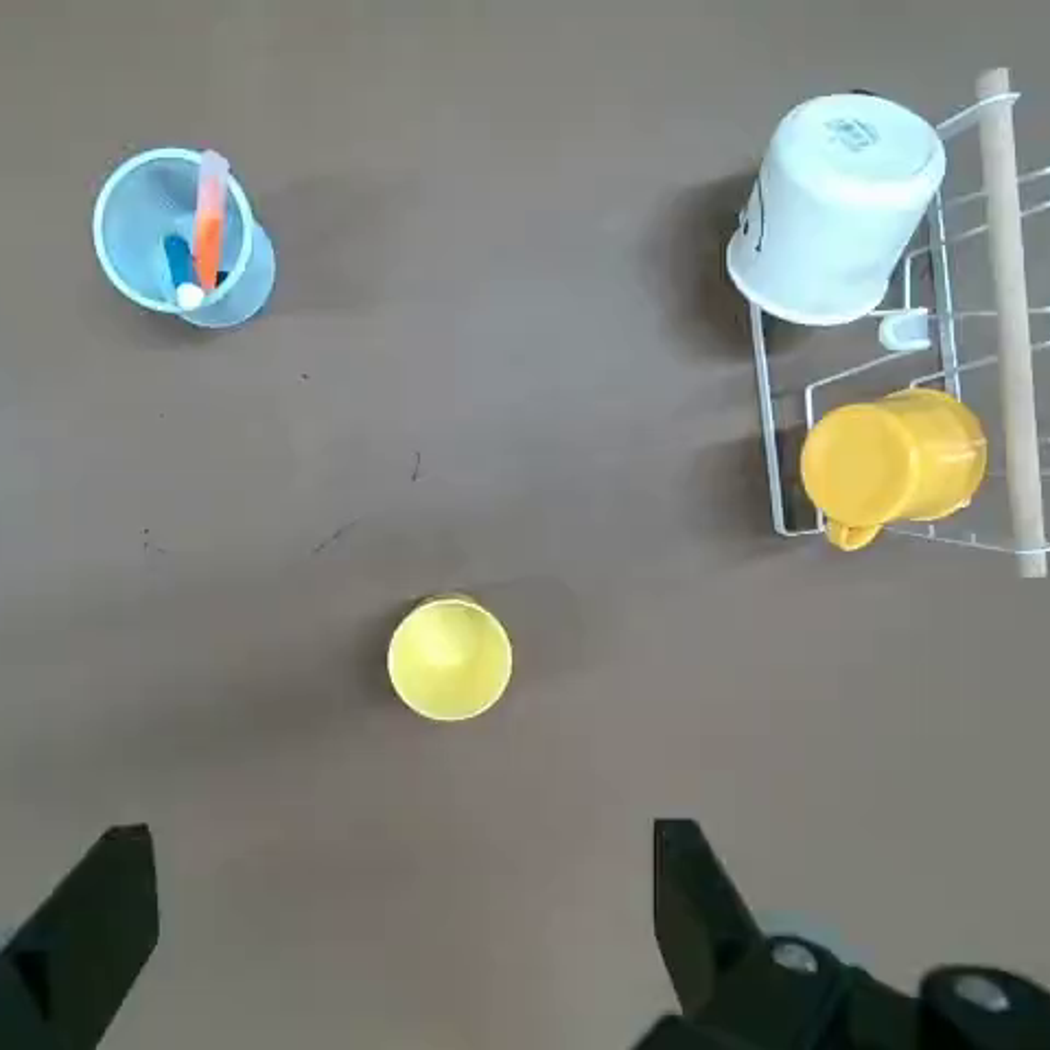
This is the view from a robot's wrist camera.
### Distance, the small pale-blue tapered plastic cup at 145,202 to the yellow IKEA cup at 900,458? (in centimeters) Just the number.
44.4

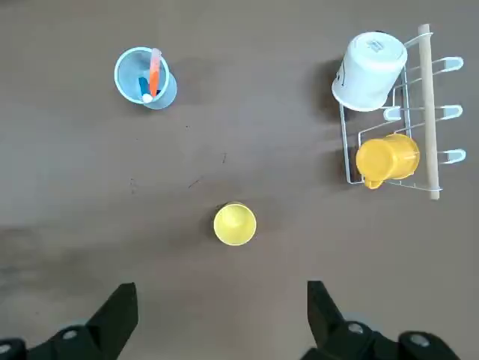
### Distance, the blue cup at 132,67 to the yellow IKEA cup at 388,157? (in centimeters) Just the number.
44.3

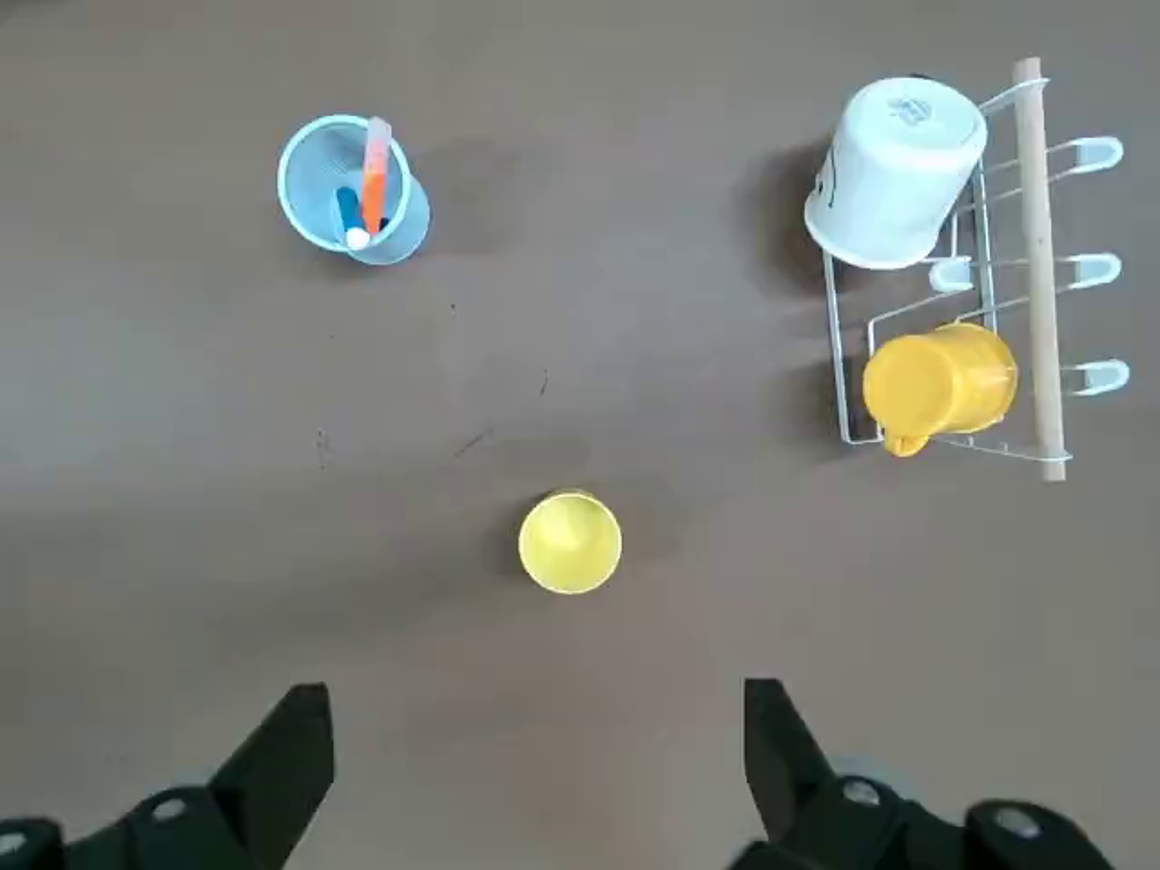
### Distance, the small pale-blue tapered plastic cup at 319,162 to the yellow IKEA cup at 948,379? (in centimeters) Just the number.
44.6

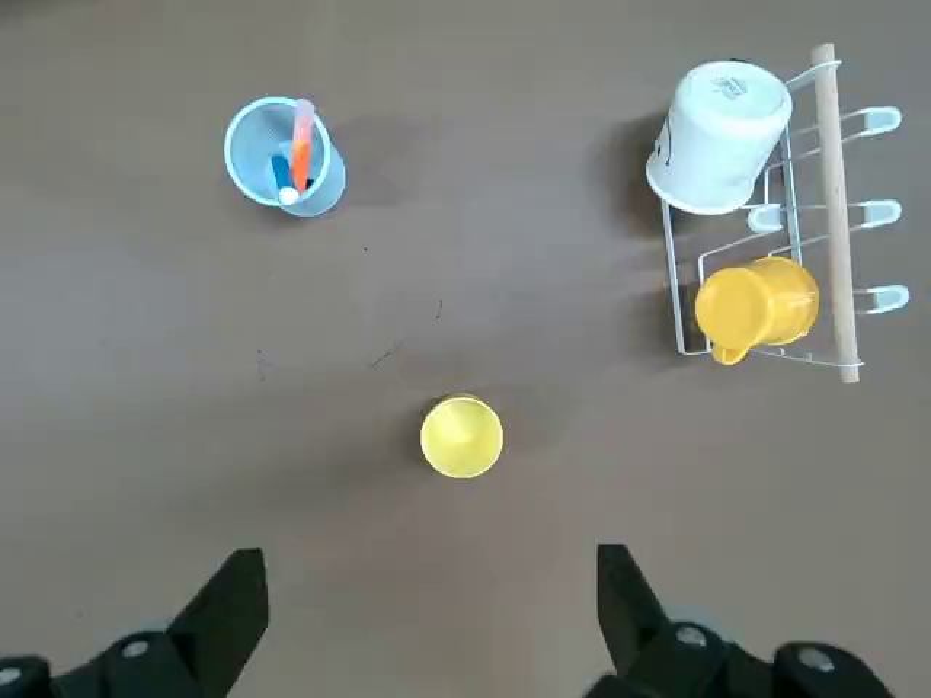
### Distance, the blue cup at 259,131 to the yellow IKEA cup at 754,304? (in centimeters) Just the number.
44.0

